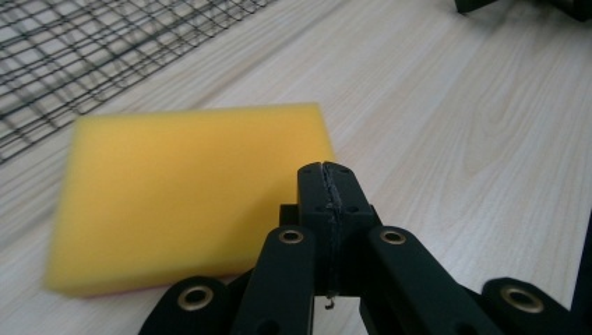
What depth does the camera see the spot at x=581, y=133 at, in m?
0.209 metres
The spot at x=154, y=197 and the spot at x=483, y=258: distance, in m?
0.162 metres
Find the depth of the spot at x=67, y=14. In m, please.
0.195 metres
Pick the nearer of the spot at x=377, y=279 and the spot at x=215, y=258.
the spot at x=377, y=279
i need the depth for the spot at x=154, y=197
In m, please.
0.130 metres
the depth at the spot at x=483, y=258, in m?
0.154 metres
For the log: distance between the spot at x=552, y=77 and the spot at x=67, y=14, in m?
0.351 metres
